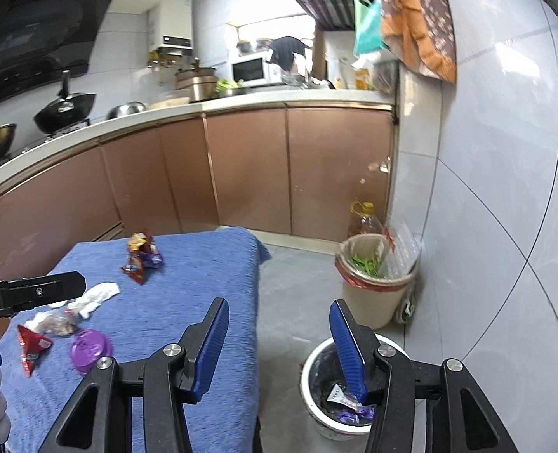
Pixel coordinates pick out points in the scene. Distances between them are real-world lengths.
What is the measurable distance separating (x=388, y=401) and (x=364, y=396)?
1.1cm

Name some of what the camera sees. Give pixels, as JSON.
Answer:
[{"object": "glossy wall tiles", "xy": [507, 153]}]

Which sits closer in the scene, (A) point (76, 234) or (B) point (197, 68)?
(A) point (76, 234)

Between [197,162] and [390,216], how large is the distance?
3.020 feet

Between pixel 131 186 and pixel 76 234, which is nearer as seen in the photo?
pixel 76 234

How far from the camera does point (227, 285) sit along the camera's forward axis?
379 mm

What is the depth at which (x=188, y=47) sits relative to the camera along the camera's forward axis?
1301mm

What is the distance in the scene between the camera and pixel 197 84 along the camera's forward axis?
126.5 cm

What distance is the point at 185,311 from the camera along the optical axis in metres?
0.334

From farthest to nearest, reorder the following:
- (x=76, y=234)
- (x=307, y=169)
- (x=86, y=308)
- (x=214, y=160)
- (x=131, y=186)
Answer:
(x=214, y=160) > (x=307, y=169) > (x=131, y=186) > (x=76, y=234) > (x=86, y=308)

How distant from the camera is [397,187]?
0.755 meters

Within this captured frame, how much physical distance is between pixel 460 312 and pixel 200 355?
484 mm

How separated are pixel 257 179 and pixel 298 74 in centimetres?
73.6

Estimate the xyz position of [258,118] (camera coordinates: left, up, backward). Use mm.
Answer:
(91, 488, -1008)

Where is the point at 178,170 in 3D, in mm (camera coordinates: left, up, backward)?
(460, 260, -1016)

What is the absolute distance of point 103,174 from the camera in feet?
2.162

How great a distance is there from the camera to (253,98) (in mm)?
967

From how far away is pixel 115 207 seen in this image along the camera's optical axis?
730 millimetres
